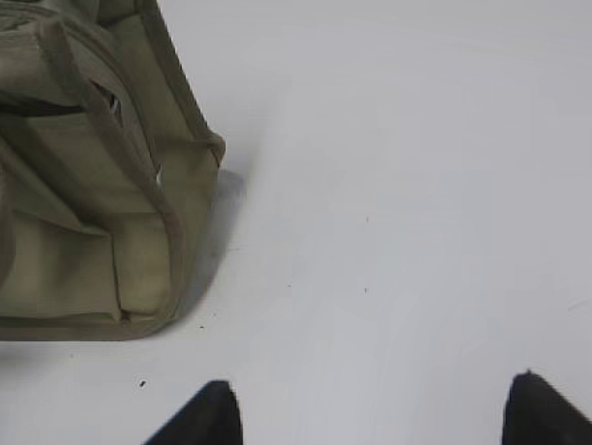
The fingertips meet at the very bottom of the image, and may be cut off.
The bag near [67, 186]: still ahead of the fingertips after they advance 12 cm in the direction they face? yep
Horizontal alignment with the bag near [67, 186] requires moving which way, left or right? That's left.
